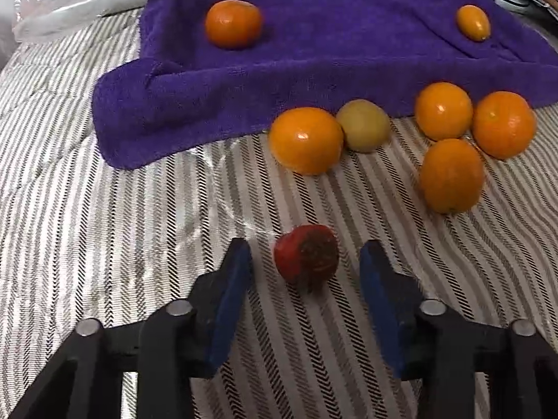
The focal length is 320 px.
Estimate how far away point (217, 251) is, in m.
0.126
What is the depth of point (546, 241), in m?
0.131
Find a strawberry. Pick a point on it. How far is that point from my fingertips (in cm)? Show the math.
Where the fingertips would meet: pixel (303, 248), depth ≈ 13.1 cm
Strawberry: pixel (306, 254), depth ≈ 10.7 cm
Ahead = object depth - fingertip depth = 10.7 - 13.1 = -2.4 cm
Right of the fingertips ≈ 0.1 cm
Down from the fingertips ≈ -0.4 cm
Total distance = √(ahead² + right² + down²) = √((-2.4)² + 0.1² + (-0.4)²) = 2.4 cm
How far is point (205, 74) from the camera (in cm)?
14.0
